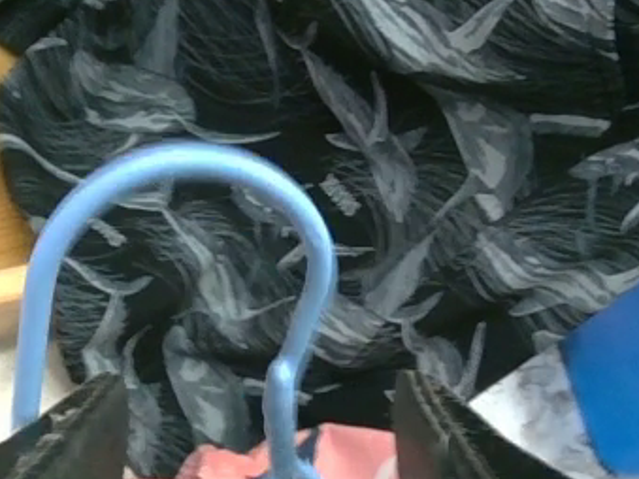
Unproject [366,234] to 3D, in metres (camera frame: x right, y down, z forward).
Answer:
(0.022, -0.002, 0.393)

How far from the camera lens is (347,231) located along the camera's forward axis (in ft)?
1.32

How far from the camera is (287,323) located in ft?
1.22

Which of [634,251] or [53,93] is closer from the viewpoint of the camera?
[634,251]

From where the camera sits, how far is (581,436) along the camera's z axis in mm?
594

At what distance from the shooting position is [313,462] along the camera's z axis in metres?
0.38

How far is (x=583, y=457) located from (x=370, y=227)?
30.3 centimetres

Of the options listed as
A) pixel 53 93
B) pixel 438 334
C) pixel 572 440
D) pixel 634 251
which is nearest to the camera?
pixel 634 251

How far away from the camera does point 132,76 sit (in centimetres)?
42.4

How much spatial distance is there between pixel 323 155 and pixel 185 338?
0.12 metres

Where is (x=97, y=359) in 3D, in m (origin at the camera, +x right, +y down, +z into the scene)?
(-0.101, 0.055, 0.366)

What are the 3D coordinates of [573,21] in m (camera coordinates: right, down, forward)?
(0.087, -0.074, 0.283)

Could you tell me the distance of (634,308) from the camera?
566 mm

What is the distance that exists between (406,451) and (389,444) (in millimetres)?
245

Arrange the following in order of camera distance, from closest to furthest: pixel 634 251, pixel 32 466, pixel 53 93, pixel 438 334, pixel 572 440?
pixel 32 466 → pixel 634 251 → pixel 438 334 → pixel 53 93 → pixel 572 440

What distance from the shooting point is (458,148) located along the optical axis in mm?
372

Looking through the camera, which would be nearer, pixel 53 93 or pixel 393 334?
pixel 393 334

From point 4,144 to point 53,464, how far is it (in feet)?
1.02

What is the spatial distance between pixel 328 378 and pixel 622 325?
28.2cm

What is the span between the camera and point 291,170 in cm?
42.3

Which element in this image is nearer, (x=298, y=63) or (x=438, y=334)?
(x=438, y=334)

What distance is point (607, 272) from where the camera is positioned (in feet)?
1.02

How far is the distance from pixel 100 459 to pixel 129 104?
0.32m
